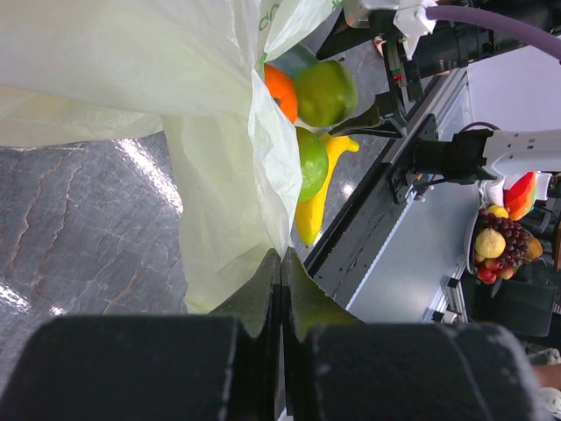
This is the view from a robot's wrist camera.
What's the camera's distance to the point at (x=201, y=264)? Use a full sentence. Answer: The point at (x=201, y=264) has a depth from the camera of 6.5 in.
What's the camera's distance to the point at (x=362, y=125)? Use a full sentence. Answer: The point at (x=362, y=125) has a depth from the camera of 13.0 in.
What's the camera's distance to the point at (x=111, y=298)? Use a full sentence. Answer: The point at (x=111, y=298) has a depth from the camera of 11.9 in.
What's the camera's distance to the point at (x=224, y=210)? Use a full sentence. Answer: The point at (x=224, y=210) has a depth from the camera of 6.1 in.
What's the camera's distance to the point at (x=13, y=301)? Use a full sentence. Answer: The point at (x=13, y=301) has a depth from the camera of 9.9 in.
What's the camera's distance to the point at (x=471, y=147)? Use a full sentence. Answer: The point at (x=471, y=147) has a depth from the camera of 22.2 in.
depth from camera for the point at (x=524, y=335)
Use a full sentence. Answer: The point at (x=524, y=335) appears at a camera distance of 104.4 in.
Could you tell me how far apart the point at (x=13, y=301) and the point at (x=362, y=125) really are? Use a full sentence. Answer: Between the point at (x=13, y=301) and the point at (x=362, y=125), the distance is 12.7 in.
